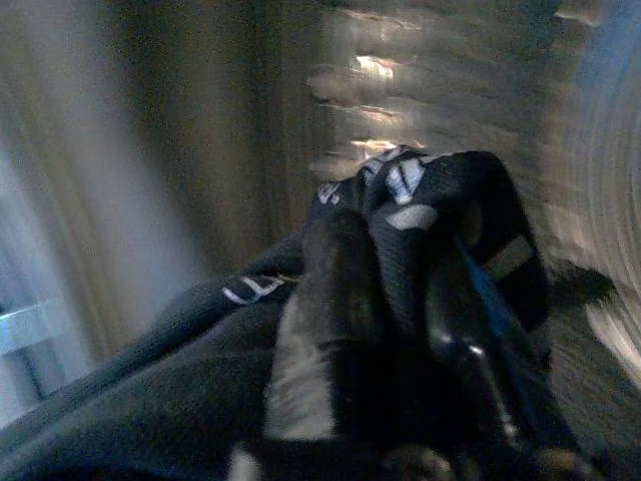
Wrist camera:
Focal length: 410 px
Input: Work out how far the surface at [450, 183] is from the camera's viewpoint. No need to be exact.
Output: roughly 8 cm
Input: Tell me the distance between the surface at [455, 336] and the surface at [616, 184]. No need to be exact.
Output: roughly 47 cm
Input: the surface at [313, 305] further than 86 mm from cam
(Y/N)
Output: N
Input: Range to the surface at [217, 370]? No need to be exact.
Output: roughly 7 cm
